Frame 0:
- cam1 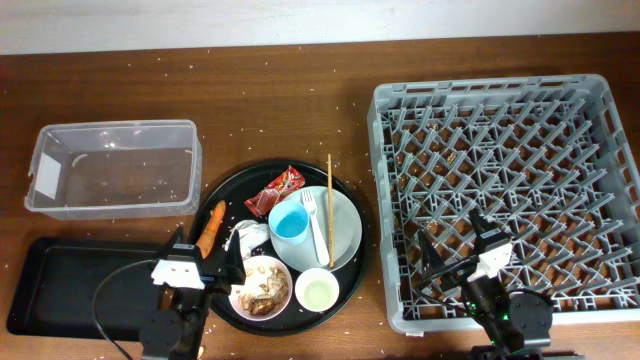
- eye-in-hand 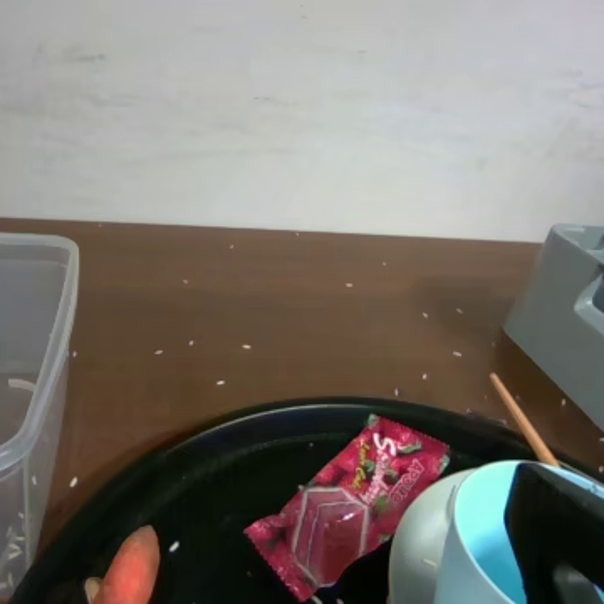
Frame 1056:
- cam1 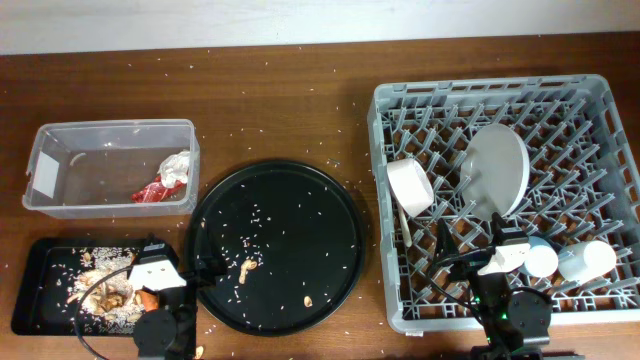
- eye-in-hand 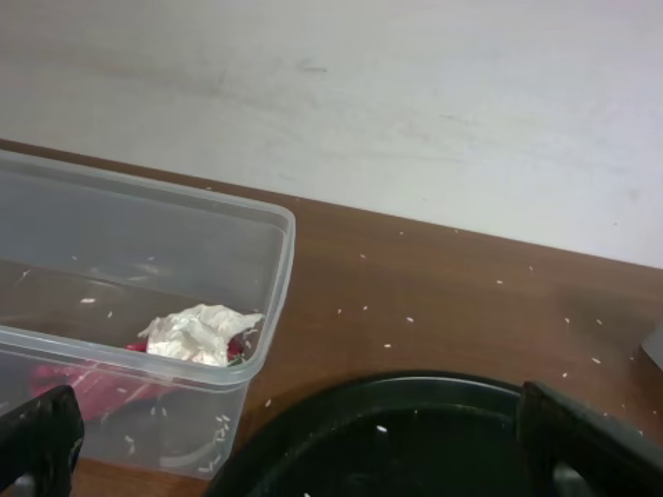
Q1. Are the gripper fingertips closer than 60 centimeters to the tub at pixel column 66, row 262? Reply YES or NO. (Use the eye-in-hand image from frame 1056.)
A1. YES

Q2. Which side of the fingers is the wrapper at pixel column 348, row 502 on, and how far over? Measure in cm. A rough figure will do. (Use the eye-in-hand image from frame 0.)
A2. right by 6 centimeters

